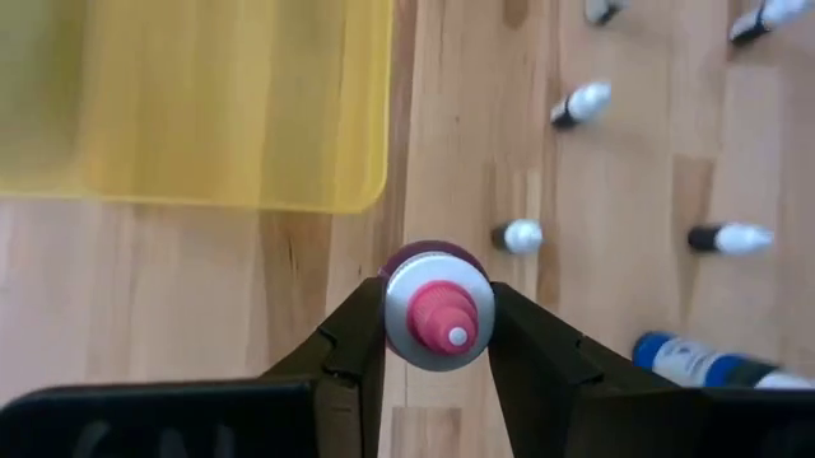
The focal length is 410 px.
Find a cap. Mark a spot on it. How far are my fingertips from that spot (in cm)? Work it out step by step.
Where the fingertips would meet: at (449, 305), depth ≈ 11.0 cm
Cap: at (442, 313), depth ≈ 8.7 cm
Ahead = object depth − fingertip depth = 8.7 − 11.0 = -2.3 cm
Right of the fingertips ≈ -0.3 cm
Down from the fingertips ≈ -0.2 cm
Straight-line distance = √(ahead² + right² + down²) = √((-2.3)² + (-0.3)² + (-0.2)²) = 2.3 cm
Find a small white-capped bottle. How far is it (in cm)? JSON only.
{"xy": [736, 239], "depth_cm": 24.1}
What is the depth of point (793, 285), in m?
0.284
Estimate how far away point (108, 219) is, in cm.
23.5
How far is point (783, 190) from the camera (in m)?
0.287
